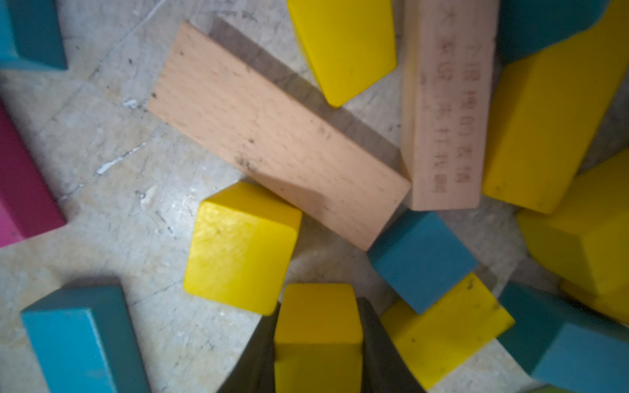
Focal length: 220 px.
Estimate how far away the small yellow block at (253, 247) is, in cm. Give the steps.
Physical span ~ 2.9 cm
Endpoints: (193, 231), (290, 258)
Apparent span = sqrt((290 - 193)**2 + (258 - 231)**2) = 101 px
Distance from the camera = focal length * physical span / apparent span = 220 * 2.9 / 101 = 6.3 cm
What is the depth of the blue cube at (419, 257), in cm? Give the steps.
Physical span ~ 2.9 cm
Endpoints: (389, 284), (450, 231)
Apparent span = sqrt((450 - 389)**2 + (284 - 231)**2) = 81 px
Distance from the camera = focal length * physical span / apparent span = 220 * 2.9 / 81 = 7.9 cm
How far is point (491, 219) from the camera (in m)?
0.096
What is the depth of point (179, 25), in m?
0.080
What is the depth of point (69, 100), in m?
0.085
